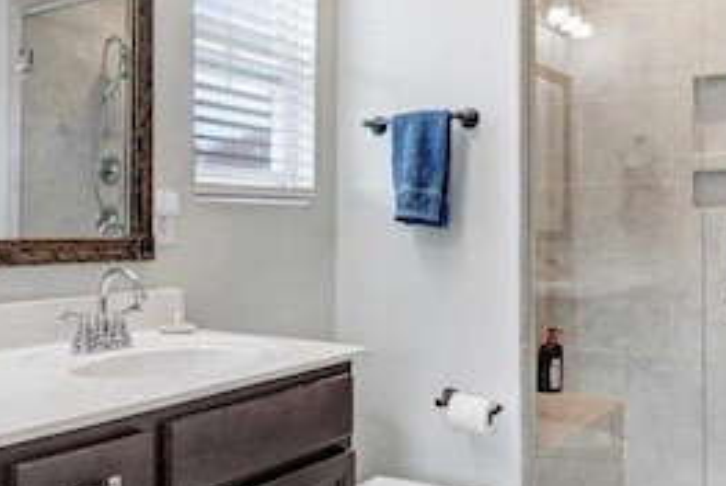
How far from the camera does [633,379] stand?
10.5 feet

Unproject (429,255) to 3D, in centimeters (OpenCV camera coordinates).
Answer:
(19, 4, 274)

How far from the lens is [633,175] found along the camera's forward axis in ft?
10.0

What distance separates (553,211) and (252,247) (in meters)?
1.02

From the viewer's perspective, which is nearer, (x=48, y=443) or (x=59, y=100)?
(x=48, y=443)

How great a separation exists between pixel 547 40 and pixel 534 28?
0.46 feet

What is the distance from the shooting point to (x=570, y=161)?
9.69ft

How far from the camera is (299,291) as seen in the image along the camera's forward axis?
2.71m

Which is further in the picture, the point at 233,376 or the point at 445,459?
the point at 445,459

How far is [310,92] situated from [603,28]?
40.4 inches

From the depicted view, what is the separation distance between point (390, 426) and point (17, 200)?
4.95 ft

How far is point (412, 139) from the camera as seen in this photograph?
8.61ft

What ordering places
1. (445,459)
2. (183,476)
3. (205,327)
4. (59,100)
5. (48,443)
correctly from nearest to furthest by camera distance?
1. (48,443)
2. (183,476)
3. (59,100)
4. (205,327)
5. (445,459)

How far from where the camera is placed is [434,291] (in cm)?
273

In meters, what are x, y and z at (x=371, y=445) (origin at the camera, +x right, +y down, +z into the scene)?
(0.01, 0.67, 2.85)

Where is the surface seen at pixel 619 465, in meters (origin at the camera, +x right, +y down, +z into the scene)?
(0.87, 0.78, 3.16)

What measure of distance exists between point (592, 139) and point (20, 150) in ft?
6.48

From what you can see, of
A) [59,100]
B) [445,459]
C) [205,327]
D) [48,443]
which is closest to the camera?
[48,443]

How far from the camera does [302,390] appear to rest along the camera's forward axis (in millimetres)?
1737

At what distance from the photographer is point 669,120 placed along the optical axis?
2.99m

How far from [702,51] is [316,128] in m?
1.24

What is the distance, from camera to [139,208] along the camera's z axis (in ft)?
6.79

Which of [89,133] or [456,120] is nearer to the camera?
[89,133]
